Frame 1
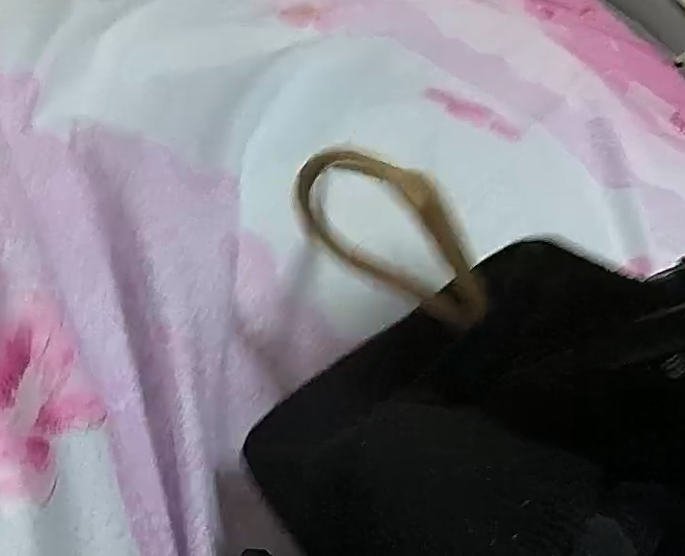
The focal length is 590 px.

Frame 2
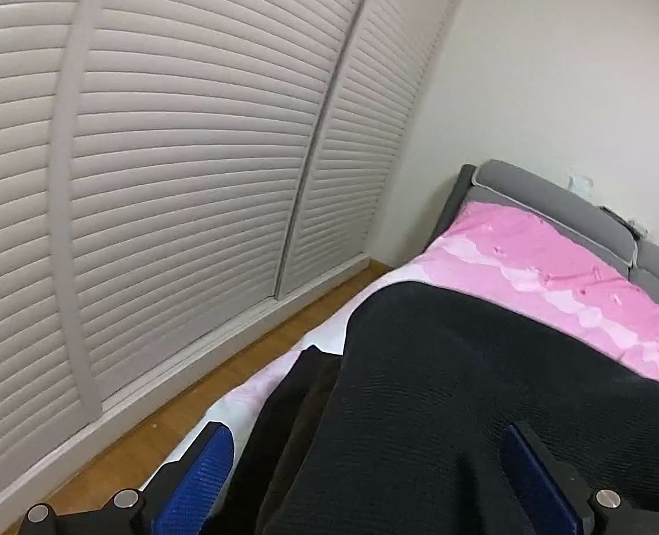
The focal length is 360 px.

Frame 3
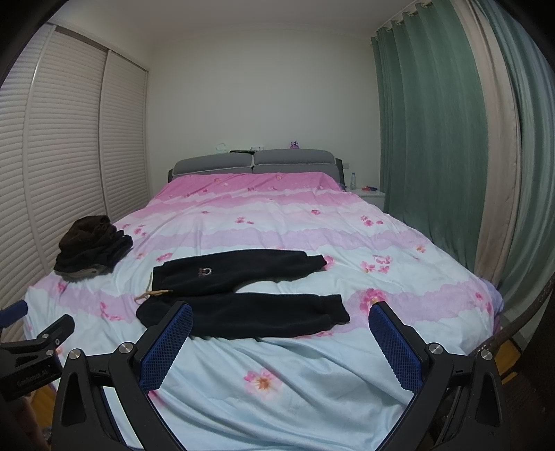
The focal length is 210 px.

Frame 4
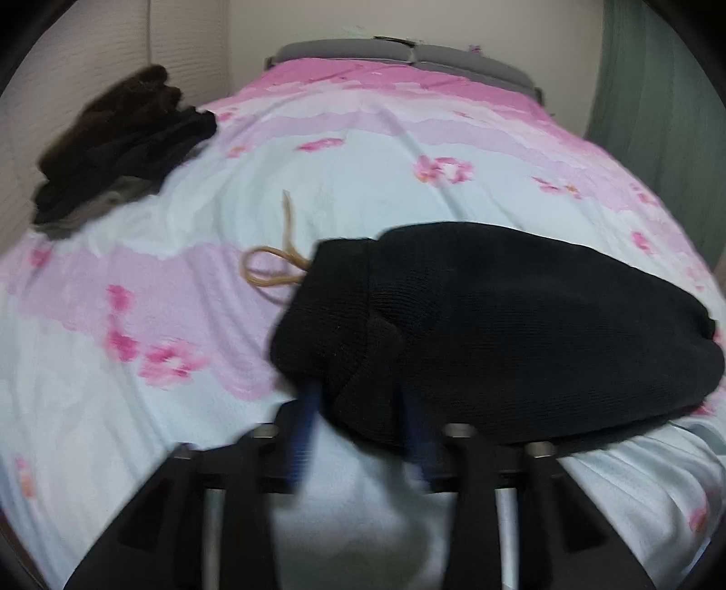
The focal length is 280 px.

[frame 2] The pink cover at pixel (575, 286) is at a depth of 96 cm.
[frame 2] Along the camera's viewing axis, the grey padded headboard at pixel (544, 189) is 148 cm out.
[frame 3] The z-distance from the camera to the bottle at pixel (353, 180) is 249 cm.
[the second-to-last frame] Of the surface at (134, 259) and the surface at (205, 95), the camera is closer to the surface at (134, 259).
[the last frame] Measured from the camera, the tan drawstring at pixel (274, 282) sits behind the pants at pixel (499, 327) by 6 cm.
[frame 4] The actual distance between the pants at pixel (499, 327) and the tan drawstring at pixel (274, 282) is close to 14 cm.
